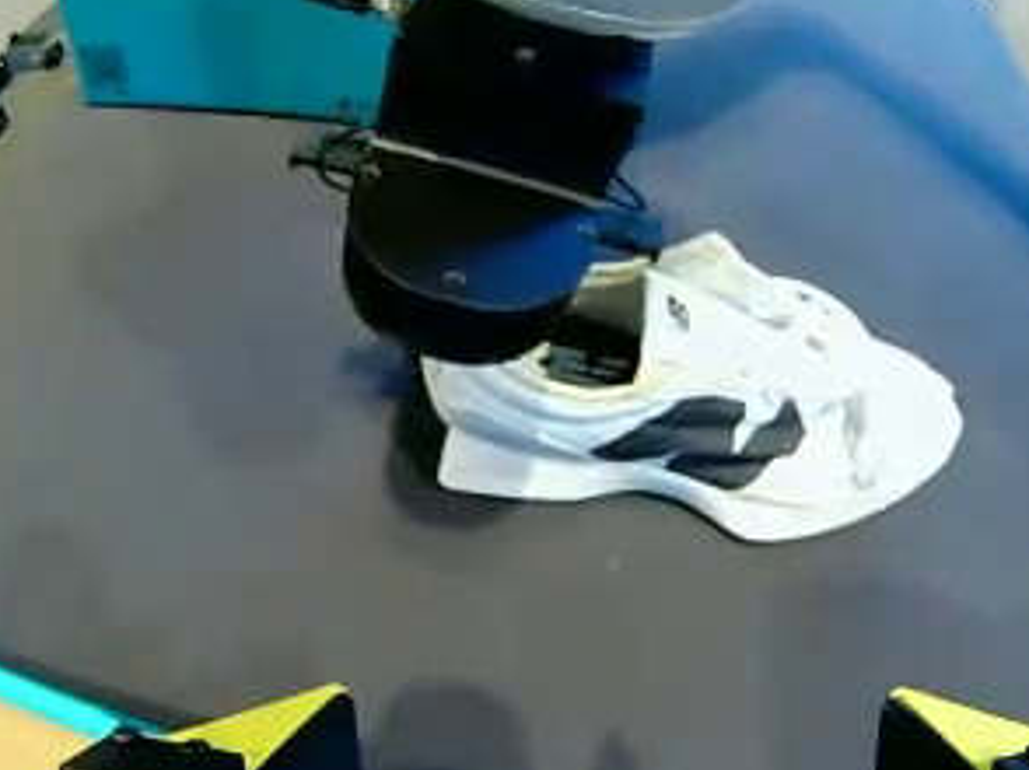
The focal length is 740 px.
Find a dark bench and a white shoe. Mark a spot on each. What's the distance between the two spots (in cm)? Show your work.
Dark bench: pixel (78, 369), depth ≈ 33.7 cm
White shoe: pixel (740, 414), depth ≈ 31.9 cm
Difference in the image plane ≈ 36.1 cm
Depth difference = 33.7 − 31.9 = 1.8 cm
Distance = √(difference in the image plane² + depth difference²) = √(36.1² + 1.8²) = 36.1 cm
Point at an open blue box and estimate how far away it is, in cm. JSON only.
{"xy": [218, 36], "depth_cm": 39.5}
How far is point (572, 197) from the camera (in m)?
0.200
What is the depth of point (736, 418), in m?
0.320
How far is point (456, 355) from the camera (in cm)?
19.3
